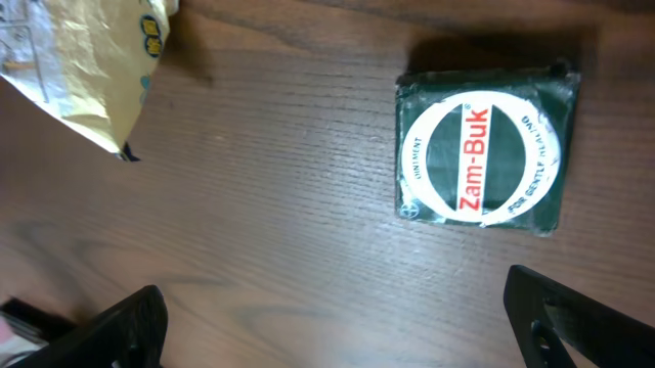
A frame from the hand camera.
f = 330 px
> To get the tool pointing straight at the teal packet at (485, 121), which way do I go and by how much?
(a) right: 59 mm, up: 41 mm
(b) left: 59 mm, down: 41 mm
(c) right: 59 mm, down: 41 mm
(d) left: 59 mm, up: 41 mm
a
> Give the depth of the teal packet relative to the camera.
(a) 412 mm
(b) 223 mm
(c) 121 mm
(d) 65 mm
c
